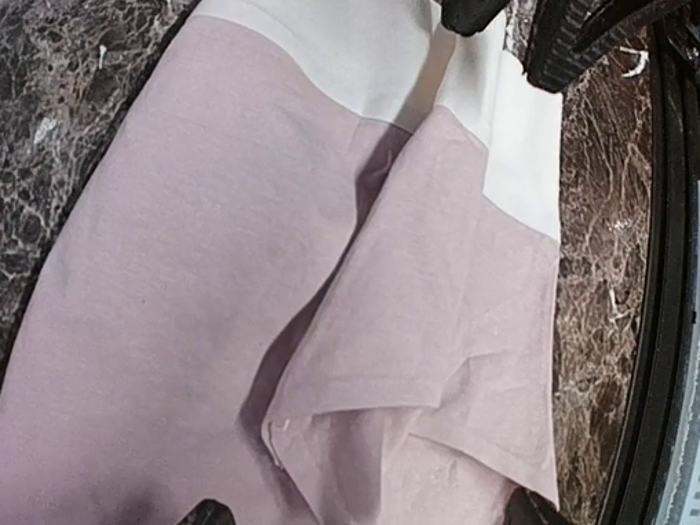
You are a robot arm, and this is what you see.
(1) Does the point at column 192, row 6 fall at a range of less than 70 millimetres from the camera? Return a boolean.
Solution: false
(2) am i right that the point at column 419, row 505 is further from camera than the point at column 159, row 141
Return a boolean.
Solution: true
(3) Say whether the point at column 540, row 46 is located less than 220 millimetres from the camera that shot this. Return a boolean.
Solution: true
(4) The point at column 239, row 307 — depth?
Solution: approx. 128 millimetres
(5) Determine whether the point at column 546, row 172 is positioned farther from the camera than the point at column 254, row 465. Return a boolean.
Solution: true
